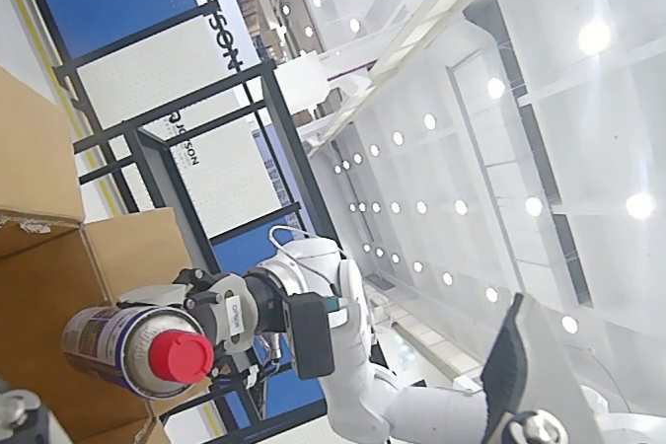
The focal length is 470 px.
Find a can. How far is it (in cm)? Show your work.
Position in the image: (155, 351)
Opposite edges: (138, 306), (138, 394)
Size in the image = 394 − 306 = 88 px
Physical size ≈ 5.7 cm
Depth = focal length × physical size / size in the image = 470 × 5.7 / 88 = 30.4 cm
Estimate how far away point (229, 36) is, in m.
3.10
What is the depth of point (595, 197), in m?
4.62
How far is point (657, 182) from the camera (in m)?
4.08
